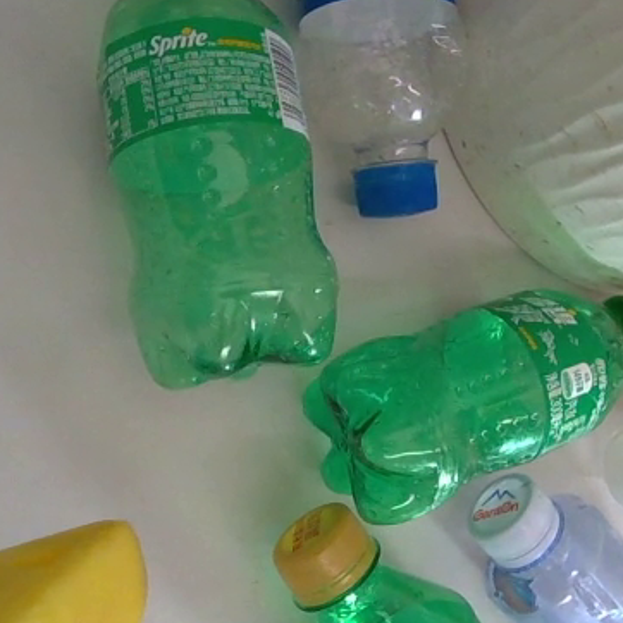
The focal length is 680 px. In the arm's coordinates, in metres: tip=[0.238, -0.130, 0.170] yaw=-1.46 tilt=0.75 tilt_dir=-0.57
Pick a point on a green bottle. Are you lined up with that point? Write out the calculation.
Green bottle: pixel (210, 154)
Going straight down, the gripper lands at: (168, 453)
Offset right in the picture: about -0.003 m
Offset up in the picture: about 0.086 m
Picture right, in the arm's axes = (cos(yaw), sin(yaw)) = (cos(-1.46), sin(-1.46)) = (0.111, -0.994)
Picture up, in the arm's axes = (-sin(yaw), cos(yaw)) = (0.994, 0.111)
Move = offset right * picture right + offset up * picture up = -0.003 * (0.111, -0.994) + 0.086 * (0.994, 0.111) = (0.085, 0.013) m
Target = tip + move = (0.238, -0.130) + (0.085, 0.013) = (0.323, -0.117) m
Length of the move = sqrt(0.085^2 + 0.013^2) = 0.086 m
Lined up (within 0.02 m)? 0.086 >= 0.02, so no
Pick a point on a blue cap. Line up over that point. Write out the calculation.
Blue cap: pixel (398, 188)
Going straight down, the gripper lands at: (168, 453)
Offset right in the picture: about 0.072 m
Offset up in the picture: about 0.092 m
Picture right, in the arm's axes = (cos(yaw), sin(yaw)) = (cos(-1.46), sin(-1.46)) = (0.111, -0.994)
Picture up, in the arm's axes = (-sin(yaw), cos(yaw)) = (0.994, 0.111)
Move = offset right * picture right + offset up * picture up = 0.072 * (0.111, -0.994) + 0.092 * (0.994, 0.111) = (0.099, -0.061) m
Target = tip + move = (0.238, -0.130) + (0.099, -0.061) = (0.337, -0.191) m
Length of the move = sqrt(0.099^2 + (-0.061)^2) = 0.116 m
Lined up before moving (within 0.02 m)? 0.116 >= 0.02, so no
